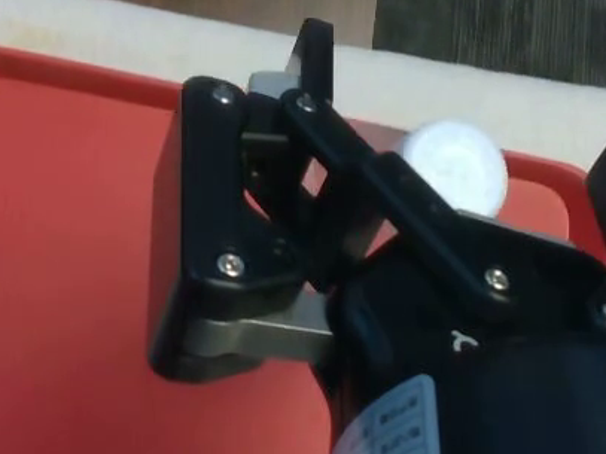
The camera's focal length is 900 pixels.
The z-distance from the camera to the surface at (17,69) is 44.7 centimeters.
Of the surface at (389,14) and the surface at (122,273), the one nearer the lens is the surface at (122,273).
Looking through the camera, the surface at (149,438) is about 42.8 centimeters away.
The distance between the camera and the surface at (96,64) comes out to 46.1 centimeters.
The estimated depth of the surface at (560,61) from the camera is 143.1 centimeters.
